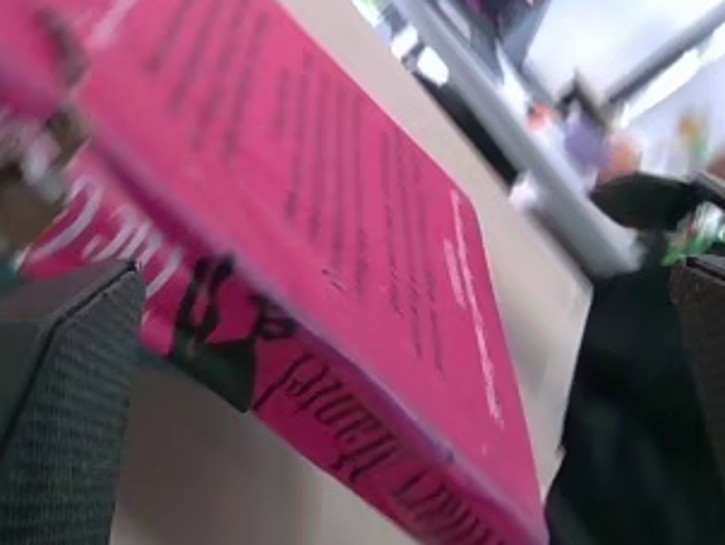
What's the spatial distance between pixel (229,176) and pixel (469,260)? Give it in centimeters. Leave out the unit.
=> 11.5
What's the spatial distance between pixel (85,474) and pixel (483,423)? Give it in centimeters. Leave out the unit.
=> 14.2
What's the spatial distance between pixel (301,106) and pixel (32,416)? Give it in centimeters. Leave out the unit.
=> 18.5
